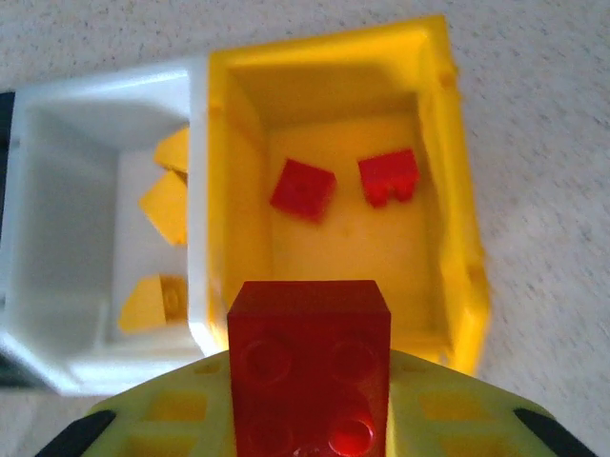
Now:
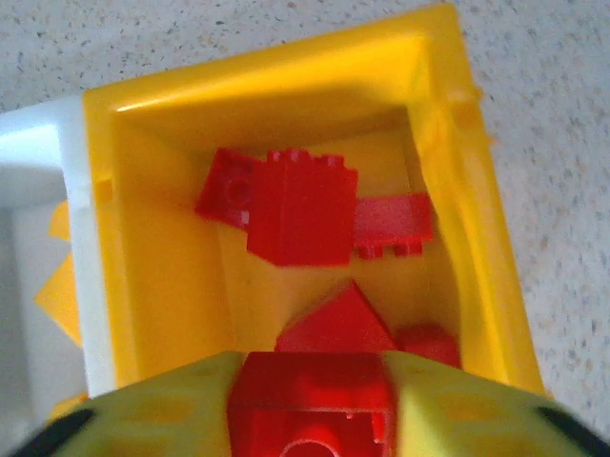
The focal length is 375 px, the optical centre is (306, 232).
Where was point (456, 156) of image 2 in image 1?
[438, 104]
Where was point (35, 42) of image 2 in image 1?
[154, 37]
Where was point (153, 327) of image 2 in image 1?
[231, 204]
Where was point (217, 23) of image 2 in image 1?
[287, 33]
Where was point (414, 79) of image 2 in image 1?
[419, 65]
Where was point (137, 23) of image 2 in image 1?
[229, 29]
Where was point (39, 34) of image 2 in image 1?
[157, 32]
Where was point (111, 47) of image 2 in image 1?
[208, 44]
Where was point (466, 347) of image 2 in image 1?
[442, 247]
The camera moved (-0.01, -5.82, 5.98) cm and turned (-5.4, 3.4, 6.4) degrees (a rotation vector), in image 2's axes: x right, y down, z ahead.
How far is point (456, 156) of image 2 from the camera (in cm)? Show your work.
In image 1: (438, 104)
Lens distortion: small
Corrected for the turn = (438, 104) rotated by (5.4, -3.4, -6.4) degrees = (401, 53)
Parallax in y = 53 - 156 = -103 px
Pixels from centre = 53 - 232 = -179 px
Depth = (focal length * move down - pixels from centre * move ahead) / parallax = (375 * (-5.82) - (-179) * 5.98) / (-103) = (-2182.5 - (-1070.42)) / (-103) = -1112.08 / (-103) = 10.8 cm
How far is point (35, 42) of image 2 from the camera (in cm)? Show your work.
In image 1: (154, 37)
Lens distortion: small
Corrected for the turn = (154, 37) rotated by (5.4, -3.4, -6.4) degrees = (93, 5)
Parallax in x = 93 - 35 = 58 px
Pixels from centre = 93 - 306 = -213 px
Depth = (focal length * move right - pixels from centre * move ahead) / parallax = (375 * (-0.01) - (-213) * 5.98) / 58 = (-3.75 - (-1273.74)) / 58 = 1269.99 / 58 = 21.9 cm
